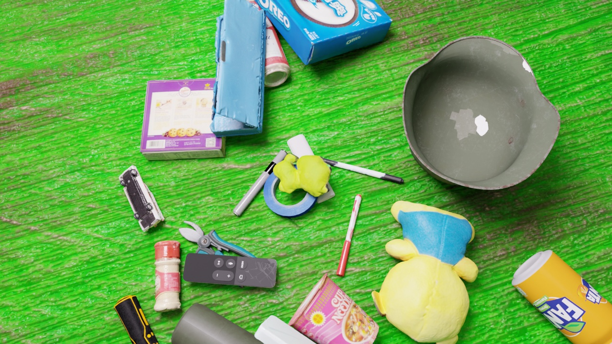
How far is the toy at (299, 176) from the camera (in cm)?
72.5
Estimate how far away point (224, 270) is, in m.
0.69
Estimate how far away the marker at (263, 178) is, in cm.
76.4
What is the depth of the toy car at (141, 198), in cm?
74.9
